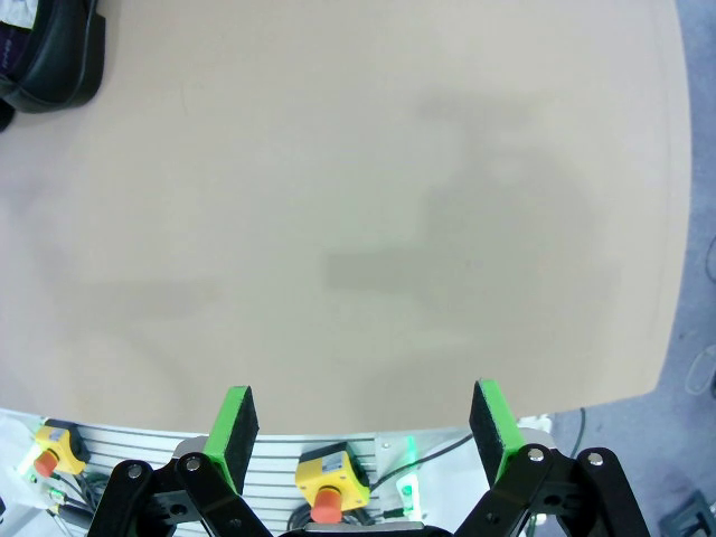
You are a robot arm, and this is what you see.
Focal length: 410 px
Q1. Is the point at (624, 311) more remote from the camera than the point at (676, 405)?
A1. no

Q2. Let me check the distance from the point at (506, 482) to the point at (219, 308).
A2. about 10.7 inches

Q3. How far from the camera would you say the point at (219, 308) is?
A3. about 12.3 inches

Q4. What's the depth to the point at (506, 482)?
A4. about 3.3 inches

Q5. How far away from the viewer does the point at (660, 228) sit?
A5. about 10.9 inches

Q6. please estimate depth for the point at (299, 204)
A6. about 11.2 inches

Q7. Check whether the distance from the camera to the point at (453, 247) is below 30 inches.
A7. yes

